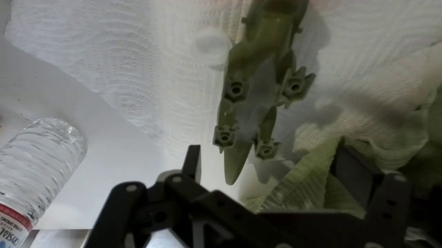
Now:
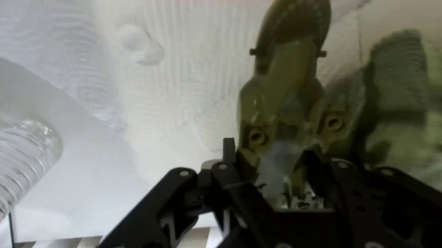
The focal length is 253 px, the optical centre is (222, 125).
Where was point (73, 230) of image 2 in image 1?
[82, 222]
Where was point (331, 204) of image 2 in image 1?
on the gripper
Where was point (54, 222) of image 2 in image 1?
[63, 215]
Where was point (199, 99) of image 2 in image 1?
hidden
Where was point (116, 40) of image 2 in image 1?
[169, 51]
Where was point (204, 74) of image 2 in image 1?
hidden
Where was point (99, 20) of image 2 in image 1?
[155, 29]
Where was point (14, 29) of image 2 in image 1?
[57, 30]
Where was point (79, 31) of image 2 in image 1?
[130, 38]
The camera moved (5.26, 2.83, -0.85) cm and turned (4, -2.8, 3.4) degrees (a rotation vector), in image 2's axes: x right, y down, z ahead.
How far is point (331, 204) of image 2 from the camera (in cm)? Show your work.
In image 1: it moves with the camera, so can't triangulate
Depth by eye ~ 11.2 cm
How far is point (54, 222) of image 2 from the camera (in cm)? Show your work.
In image 1: (63, 215)
Lens distortion: small
With the camera's turn undone = (63, 215) rotated by (-4, 2.8, -3.4) degrees = (82, 242)
Shift in x = 82 - 54 = 28 px
Pixels from centre = 82 - 222 = -140 px
Depth = (focal length * move right - pixels from centre * move ahead) / shift = (253 * 5.26 - (-140) * (-0.85)) / 28 = (1330.78 - 119) / 28 = 1211.78 / 28 = 43.3 cm
